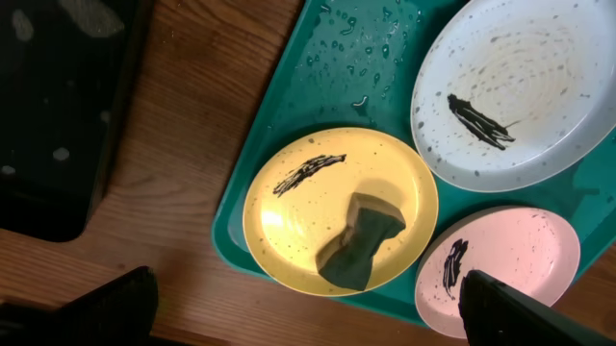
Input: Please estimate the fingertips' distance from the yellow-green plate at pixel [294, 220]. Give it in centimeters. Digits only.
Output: 21.5
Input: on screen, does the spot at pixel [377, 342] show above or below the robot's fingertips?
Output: Below
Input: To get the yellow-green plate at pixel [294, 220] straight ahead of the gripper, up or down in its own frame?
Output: down
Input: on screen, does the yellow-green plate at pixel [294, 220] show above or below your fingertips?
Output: Above
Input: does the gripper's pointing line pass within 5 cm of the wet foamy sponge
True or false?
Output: False
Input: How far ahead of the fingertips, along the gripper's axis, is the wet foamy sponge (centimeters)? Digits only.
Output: 16.5
